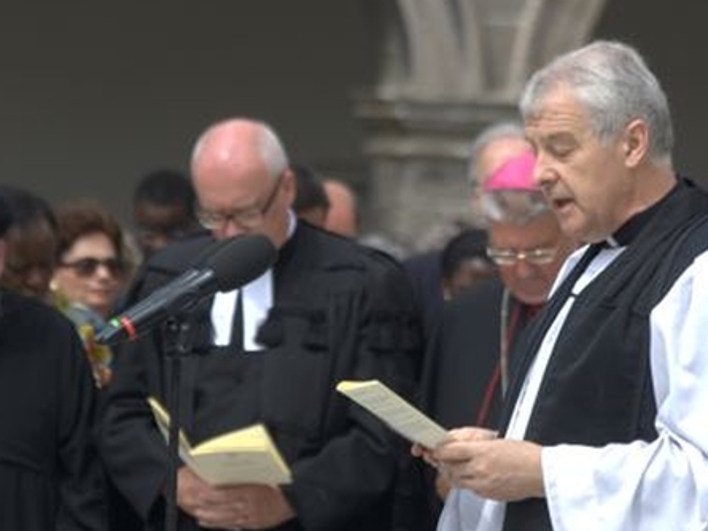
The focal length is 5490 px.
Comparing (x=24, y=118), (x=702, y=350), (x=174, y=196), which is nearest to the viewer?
(x=702, y=350)

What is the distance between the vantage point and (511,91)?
25.6 metres

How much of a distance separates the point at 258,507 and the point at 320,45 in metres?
19.4

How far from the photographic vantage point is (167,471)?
11.9 metres

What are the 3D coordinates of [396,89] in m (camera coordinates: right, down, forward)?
(0.20, -0.82, 25.49)

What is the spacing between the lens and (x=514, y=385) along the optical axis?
34.5ft

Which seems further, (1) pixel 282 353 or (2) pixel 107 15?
(2) pixel 107 15

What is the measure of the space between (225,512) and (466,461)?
2.41m

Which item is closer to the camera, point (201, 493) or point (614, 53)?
point (614, 53)

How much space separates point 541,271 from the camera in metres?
13.5

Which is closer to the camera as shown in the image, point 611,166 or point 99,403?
point 611,166

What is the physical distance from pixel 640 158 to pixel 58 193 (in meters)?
20.8

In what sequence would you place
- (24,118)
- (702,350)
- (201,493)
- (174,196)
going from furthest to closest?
(24,118)
(174,196)
(201,493)
(702,350)

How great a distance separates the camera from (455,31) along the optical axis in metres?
25.5

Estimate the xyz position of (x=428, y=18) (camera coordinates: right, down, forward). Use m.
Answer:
(0.35, -1.14, 25.39)

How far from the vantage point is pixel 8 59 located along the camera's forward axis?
30.7 m

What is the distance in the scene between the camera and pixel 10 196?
47.5ft

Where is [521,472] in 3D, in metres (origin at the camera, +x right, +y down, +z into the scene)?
(0.30, 0.38, 9.96)

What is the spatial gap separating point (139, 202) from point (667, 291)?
938 centimetres

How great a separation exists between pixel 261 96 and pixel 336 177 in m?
0.87

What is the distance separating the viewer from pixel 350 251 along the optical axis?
13.4 metres

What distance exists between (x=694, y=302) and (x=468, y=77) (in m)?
15.8

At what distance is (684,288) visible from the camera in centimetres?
987
